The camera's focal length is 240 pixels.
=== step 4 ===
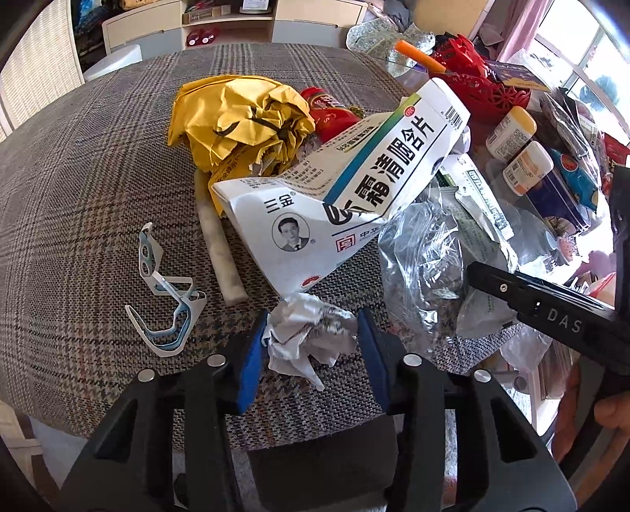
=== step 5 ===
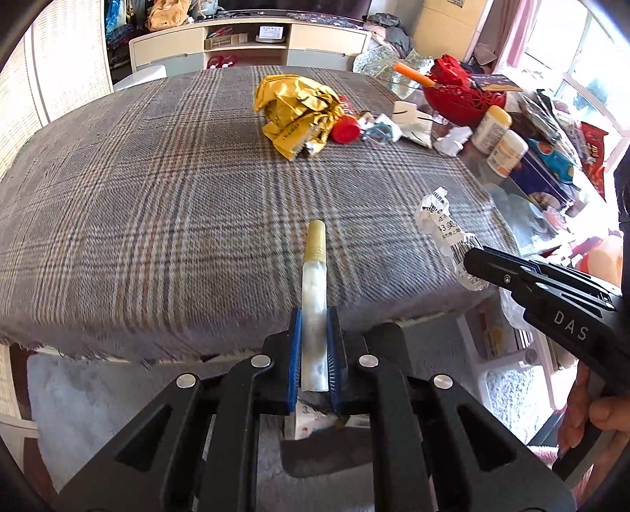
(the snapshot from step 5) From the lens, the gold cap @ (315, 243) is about 14.4 cm away.
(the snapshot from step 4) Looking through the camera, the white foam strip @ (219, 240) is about 13.7 cm away.
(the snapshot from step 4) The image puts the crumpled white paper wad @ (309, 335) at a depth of 10.9 cm.
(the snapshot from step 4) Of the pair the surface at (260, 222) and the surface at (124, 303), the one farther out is the surface at (124, 303).
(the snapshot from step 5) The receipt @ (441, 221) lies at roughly 15.8 cm from the camera.
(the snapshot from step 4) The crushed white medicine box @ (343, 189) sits 10.3 cm from the camera.
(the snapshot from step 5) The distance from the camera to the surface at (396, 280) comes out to 17.9 cm.
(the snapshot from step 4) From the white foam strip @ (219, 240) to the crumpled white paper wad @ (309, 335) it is 7.7 cm.
